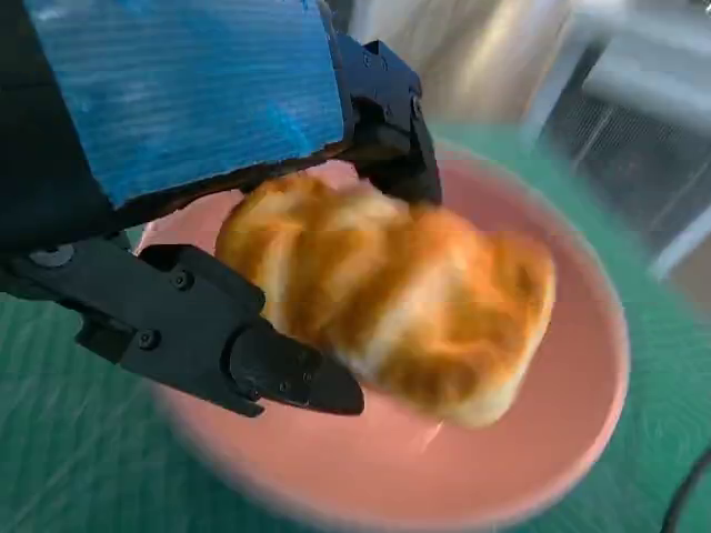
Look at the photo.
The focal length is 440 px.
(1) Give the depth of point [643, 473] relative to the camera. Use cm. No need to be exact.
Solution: That's 24 centimeters.
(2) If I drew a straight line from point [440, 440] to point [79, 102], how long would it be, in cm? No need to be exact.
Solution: Roughly 21 centimeters in a straight line.
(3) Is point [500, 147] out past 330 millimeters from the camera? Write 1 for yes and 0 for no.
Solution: 1
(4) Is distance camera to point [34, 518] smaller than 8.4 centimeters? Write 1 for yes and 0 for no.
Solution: 0
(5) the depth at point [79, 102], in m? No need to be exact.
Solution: It's roughly 0.05 meters from the lens.
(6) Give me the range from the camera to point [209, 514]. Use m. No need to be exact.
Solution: The depth is 0.19 meters.
